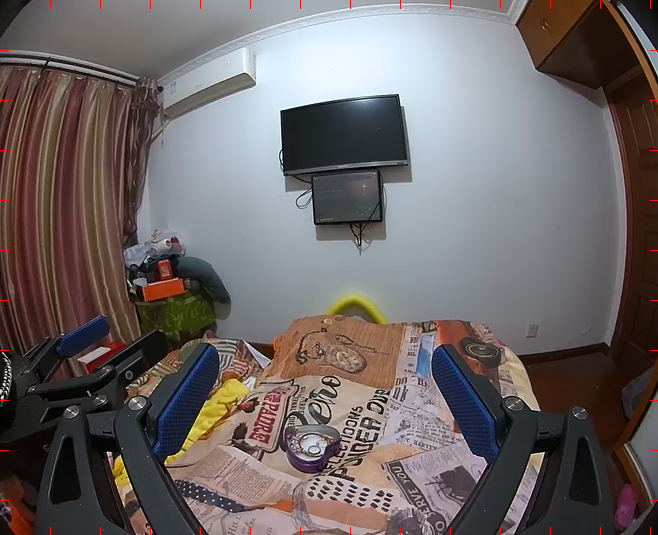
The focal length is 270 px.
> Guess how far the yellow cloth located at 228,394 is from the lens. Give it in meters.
Approximately 0.69 metres
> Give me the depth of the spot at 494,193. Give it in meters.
Approximately 1.32 metres
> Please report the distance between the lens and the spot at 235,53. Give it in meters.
Approximately 1.38 metres
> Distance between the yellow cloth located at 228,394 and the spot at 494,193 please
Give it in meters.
Approximately 1.65 metres
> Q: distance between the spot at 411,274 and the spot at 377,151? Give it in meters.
Approximately 0.74 metres
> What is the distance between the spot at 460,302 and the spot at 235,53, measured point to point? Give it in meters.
Approximately 2.30 metres
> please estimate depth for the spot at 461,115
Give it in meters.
Approximately 1.29 metres
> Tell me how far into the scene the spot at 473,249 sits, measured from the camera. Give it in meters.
Approximately 1.42 metres
